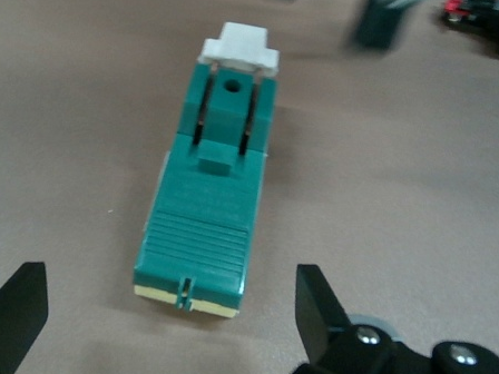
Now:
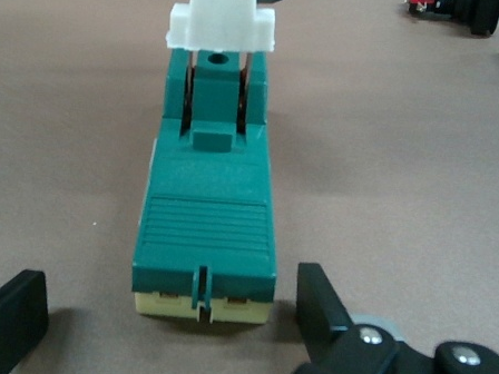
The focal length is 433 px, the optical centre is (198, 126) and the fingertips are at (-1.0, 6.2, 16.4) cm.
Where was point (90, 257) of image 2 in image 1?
[104, 241]
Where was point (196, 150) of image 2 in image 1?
[200, 171]
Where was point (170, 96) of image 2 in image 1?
[186, 116]
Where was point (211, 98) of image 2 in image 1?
[220, 123]
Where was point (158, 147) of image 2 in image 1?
[169, 162]
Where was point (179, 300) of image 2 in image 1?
[169, 294]
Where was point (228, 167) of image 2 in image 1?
[224, 191]
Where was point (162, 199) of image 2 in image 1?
[165, 214]
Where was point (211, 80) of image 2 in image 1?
[223, 108]
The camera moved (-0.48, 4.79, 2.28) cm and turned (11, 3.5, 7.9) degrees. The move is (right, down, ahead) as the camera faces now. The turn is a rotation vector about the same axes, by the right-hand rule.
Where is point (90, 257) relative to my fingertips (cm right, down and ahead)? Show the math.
In image 1: (104, 241)
Lens distortion: small
Without the rotation = (104, 241) rotated by (-11, -3.5, -7.9) degrees = (92, 354)
Disparity in y = 354 - 257 = 97 px
Pixels from centre = 354 - 126 = 228 px
Depth = (focal length · move down - pixels from centre · move ahead) / disparity = (433 · 4.79 - 228 · 2.28) / 97 = (2074.07 - 519.84) / 97 = 1554.23 / 97 = 16.0 cm
Right of the camera = (x - centre x) · depth / focal length = (90 - 198) · 16.0 / 433 = -4.0 cm
Down from the camera = (y - centre y) · depth / focal length = (257 - 126) · 16.0 / 433 = 4.8 cm
Offset = (right, down, depth) - fingertips = (-4.0, 4.8, 16.0) - (-1.0, 6.2, 16.4) = (-3.0, -1.4, -0.4) cm
If I closed now, would that point be between the fingertips? maybe
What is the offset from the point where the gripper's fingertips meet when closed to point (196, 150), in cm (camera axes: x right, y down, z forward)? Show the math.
In image 1: (200, 171)
Lens distortion: small
Without the rotation = (200, 171) rotated by (-11, -3.5, -7.9) degrees = (185, 259)
Disparity in y = 259 - 150 = 109 px
Pixels from centre = 259 - 126 = 133 px
Depth = (focal length · move down - pixels from centre · move ahead) / disparity = (433 · 4.79 - 133 · 2.28) / 109 = (2074.07 - 303.24) / 109 = 1770.83 / 109 = 16.2 cm
Right of the camera = (x - centre x) · depth / focal length = (196 - 198) · 16.2 / 433 = -0.1 cm
Down from the camera = (y - centre y) · depth / focal length = (150 - 126) · 16.2 / 433 = 0.9 cm
Offset = (right, down, depth) - fingertips = (-0.1, 0.9, 16.2) - (-1.0, 6.2, 16.4) = (0.9, -5.3, -0.2) cm
If I closed now, would that point be between the fingertips? no
